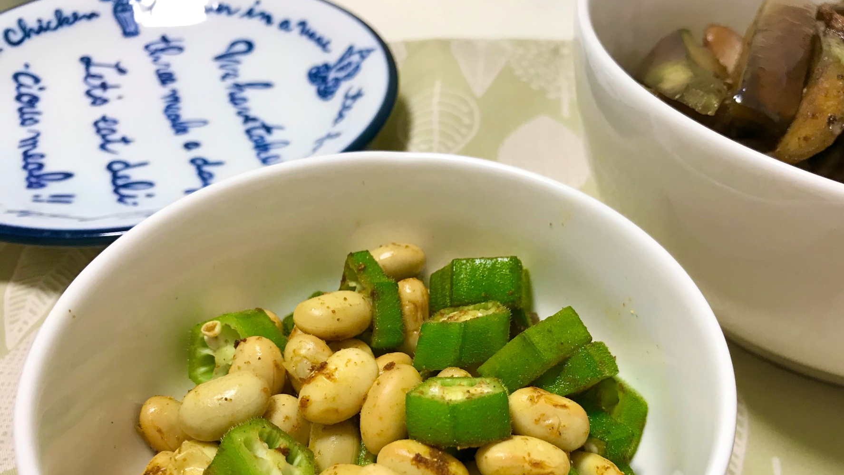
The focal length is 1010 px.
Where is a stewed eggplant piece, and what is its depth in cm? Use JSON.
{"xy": [684, 72], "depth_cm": 22.8}
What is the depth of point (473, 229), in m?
0.215
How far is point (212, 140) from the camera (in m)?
0.293
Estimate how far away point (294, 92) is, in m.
0.311
